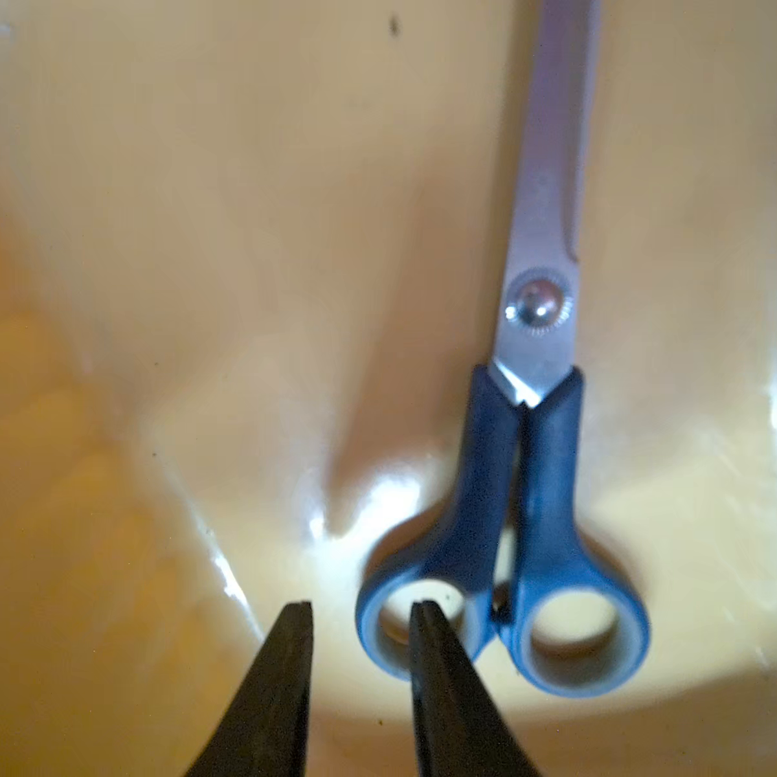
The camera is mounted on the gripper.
### With pixel columns counted from the left edge, is the centre column minus the dark-blue-handled scissors at pixel (524, 411)'s column positive or negative?
negative

### If the camera rolled a full turn around its lens axis, which side of the image would the dark-blue-handled scissors at pixel (524, 411) be on, right or left?
right

